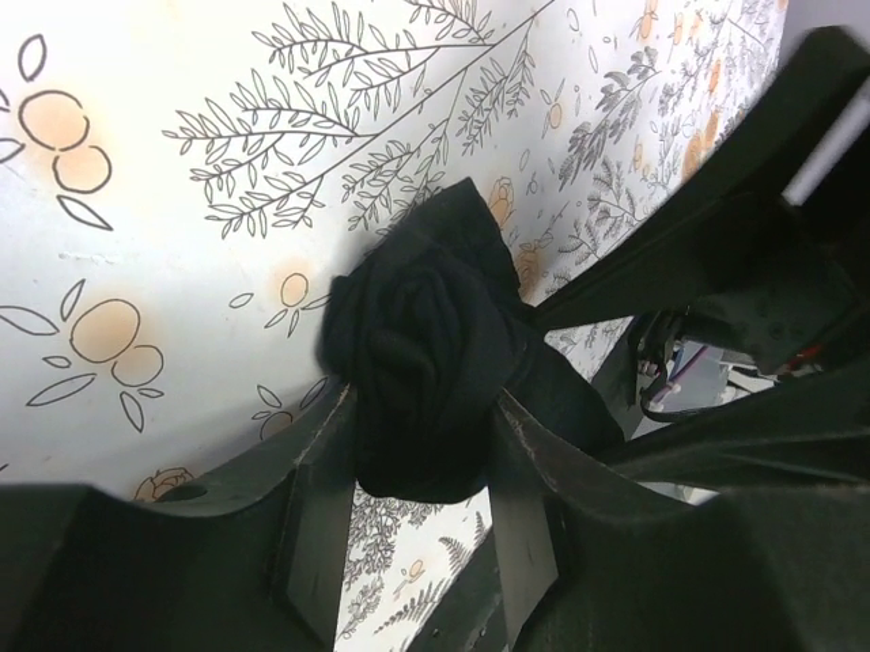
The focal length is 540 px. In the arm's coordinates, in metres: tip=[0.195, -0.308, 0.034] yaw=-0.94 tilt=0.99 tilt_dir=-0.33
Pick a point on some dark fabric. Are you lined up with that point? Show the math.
Dark fabric: pixel (427, 325)
Spot straight below the gripper: (369, 375)
Error right in the picture ≈ -0.003 m
Error up in the picture ≈ 0.023 m
Picture right, in the arm's axes = (cos(yaw), sin(yaw)) = (cos(-0.94), sin(-0.94)) = (0.590, -0.808)
Picture up, in the arm's axes = (-sin(yaw), cos(yaw)) = (0.808, 0.590)
Move = error right · picture right + error up · picture up = -0.003 · (0.590, -0.808) + 0.023 · (0.808, 0.590) = (0.017, 0.016) m
Goal = tip + move = (0.195, -0.308) + (0.017, 0.016) = (0.212, -0.292) m
Length of the move = √(0.017² + 0.016²) = 0.023 m
Lined up (within 0.02 m)? 0.023 ≥ 0.02, so no
